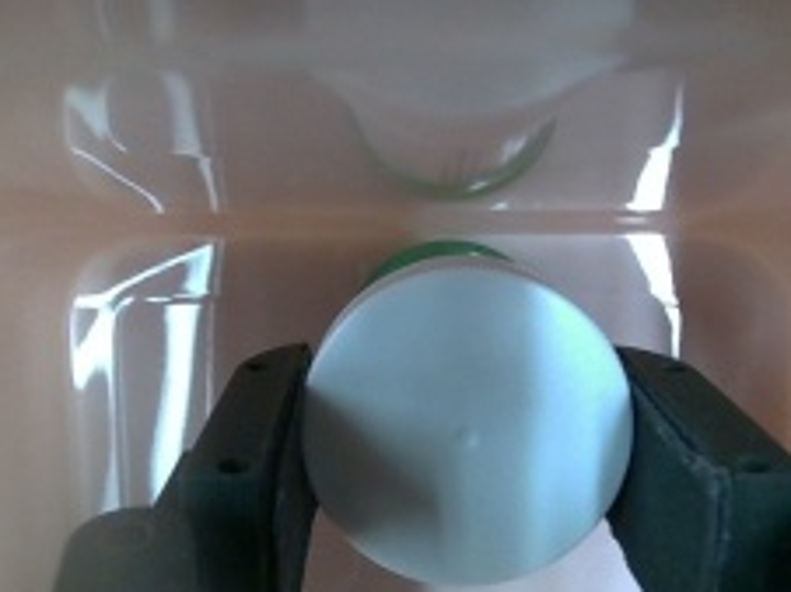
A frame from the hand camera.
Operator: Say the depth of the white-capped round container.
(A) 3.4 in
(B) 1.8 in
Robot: A
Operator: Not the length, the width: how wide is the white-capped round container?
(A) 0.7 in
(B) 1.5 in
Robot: B
